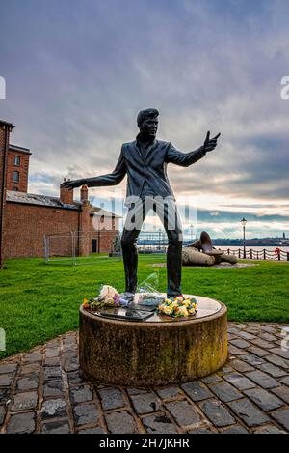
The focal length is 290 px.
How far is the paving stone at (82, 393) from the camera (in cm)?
281.1
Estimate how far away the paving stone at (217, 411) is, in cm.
244.9
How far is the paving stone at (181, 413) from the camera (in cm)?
244.9
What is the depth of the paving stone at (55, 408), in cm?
255.1
